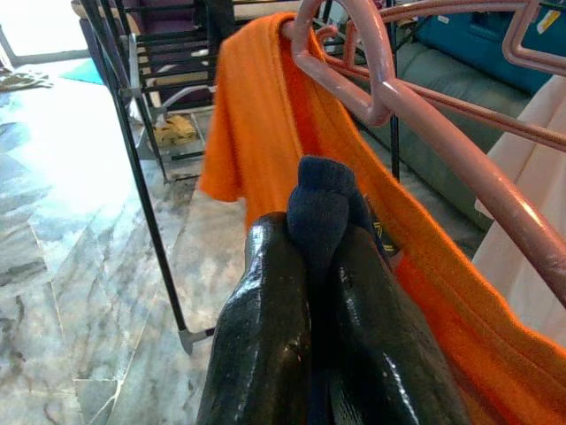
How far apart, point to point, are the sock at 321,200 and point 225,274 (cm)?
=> roughly 94.2 cm
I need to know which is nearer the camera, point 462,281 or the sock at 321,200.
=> The nearer one is the sock at 321,200.
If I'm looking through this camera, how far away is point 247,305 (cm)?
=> That's 6.3 cm.
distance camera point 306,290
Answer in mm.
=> The camera is 67 mm from point 306,290.
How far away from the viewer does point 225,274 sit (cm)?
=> 98.1 cm, roughly.
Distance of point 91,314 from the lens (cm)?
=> Estimated at 89.2 cm.
